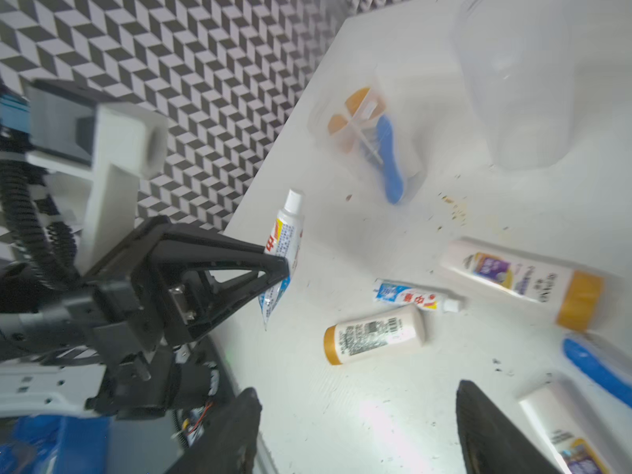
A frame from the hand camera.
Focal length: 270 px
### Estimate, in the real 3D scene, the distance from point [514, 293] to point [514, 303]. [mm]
about 14 mm

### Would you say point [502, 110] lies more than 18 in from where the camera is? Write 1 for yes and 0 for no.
0

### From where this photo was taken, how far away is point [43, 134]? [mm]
about 140 mm

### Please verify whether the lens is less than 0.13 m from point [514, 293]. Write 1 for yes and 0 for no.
0

